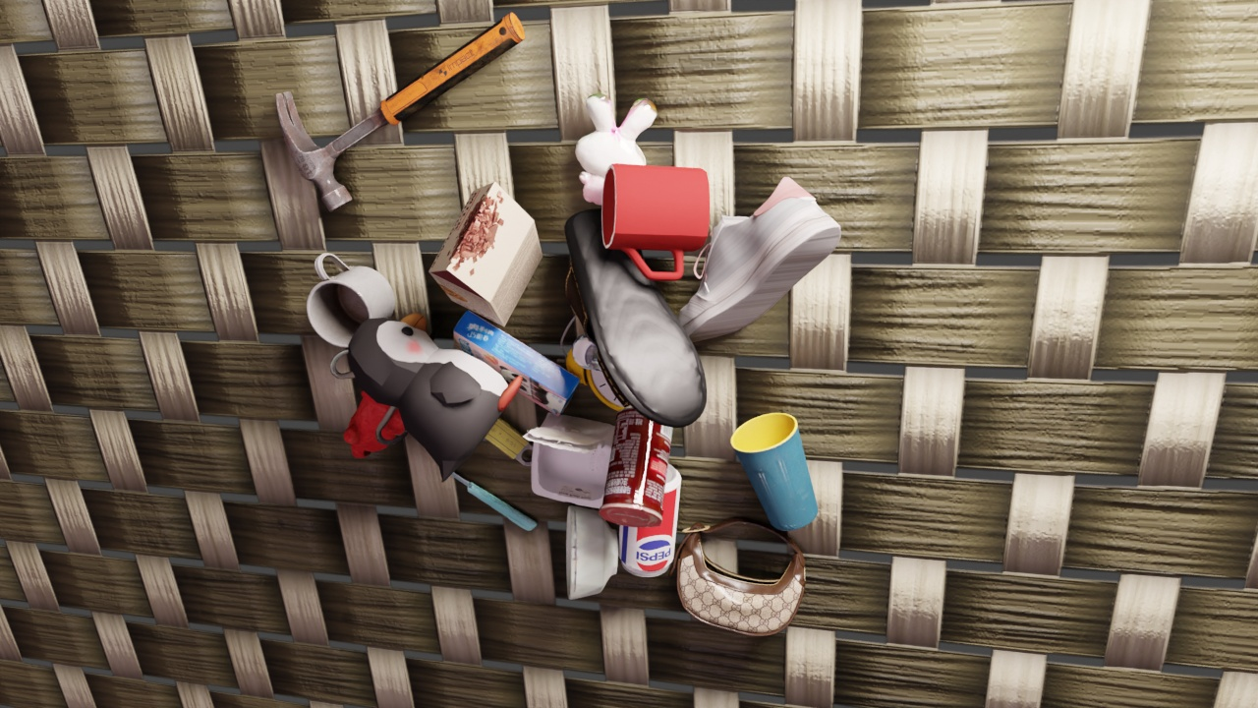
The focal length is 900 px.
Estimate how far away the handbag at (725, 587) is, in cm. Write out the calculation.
Edges: (676, 576), (805, 576)
True span across the view ≈ 16.1 cm
Span in the image = 805 - 676 = 129 px
Depth = focal length * true span / span in the image = 900 * 16.1 / 129 = 112.3 cm
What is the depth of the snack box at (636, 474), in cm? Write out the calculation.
Edges: (636, 409), (615, 524)
True span across the view ≈ 13.3 cm
Span in the image = sqrt((636 - 615)^2 + (524 - 409)^2) = 117 px
Depth = focal length * true span / span in the image = 900 * 13.3 / 117 = 102.3 cm
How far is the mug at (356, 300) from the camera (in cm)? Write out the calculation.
Edges: (336, 255), (337, 347)
True span across the view ≈ 11.0 cm
Span in the image = sqrt((337 - 336)^2 + (347 - 255)^2) = 92 px
Depth = focal length * true span / span in the image = 900 * 11.0 / 92 = 107.6 cm
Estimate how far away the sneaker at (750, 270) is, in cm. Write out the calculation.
Edges: (680, 324), (816, 200)
True span across the view ≈ 19.3 cm
Span in the image = sqrt((816 - 680)^2 + (324 - 200)^2) = 184 px
Depth = focal length * true span / span in the image = 900 * 19.3 / 184 = 94.4 cm
